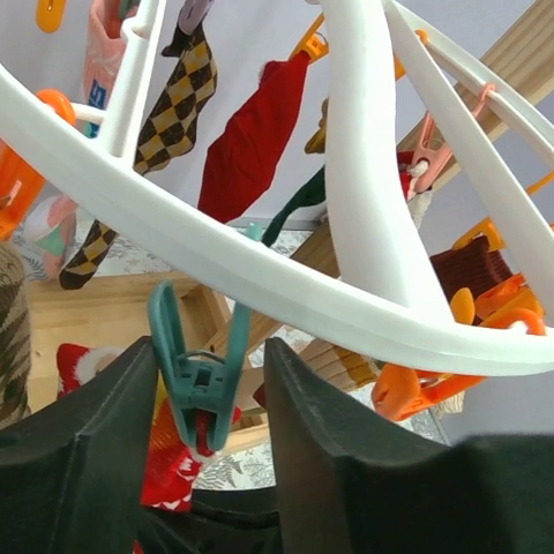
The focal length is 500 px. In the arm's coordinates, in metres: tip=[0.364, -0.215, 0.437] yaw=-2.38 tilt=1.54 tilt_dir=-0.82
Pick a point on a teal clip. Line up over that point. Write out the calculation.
Teal clip: at (193, 387)
Where the gripper would land: (212, 344)
Gap right in the image ≈ -0.003 m
Gap up in the image ≈ -0.012 m
Image right, in the arm's axes = (cos(yaw), sin(yaw)) = (cos(-2.38), sin(-2.38)) = (-0.724, -0.690)
Image up, in the arm's axes = (-sin(yaw), cos(yaw)) = (0.690, -0.724)
Move = gap right × image right + gap up × image up = -0.003 × (-0.724, -0.690) + (-0.012) × (0.690, -0.724) = (-0.006, 0.011) m
New position = tip + move = (0.364, -0.215) + (-0.006, 0.011) = (0.358, -0.204) m
Distance to move = √((-0.006)² + 0.011²) = 0.013 m
Lined up before moving (within 0.02 m)? 0.013 < 0.02, so yes
